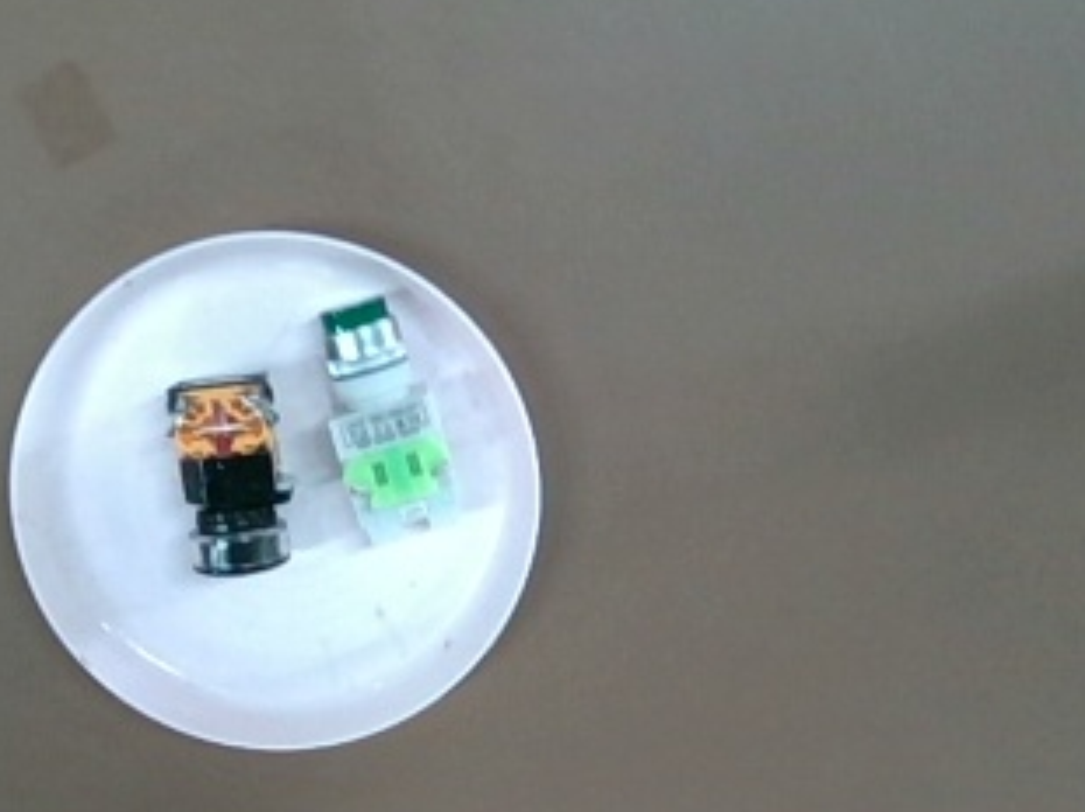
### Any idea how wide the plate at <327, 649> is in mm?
I'd estimate 185 mm.

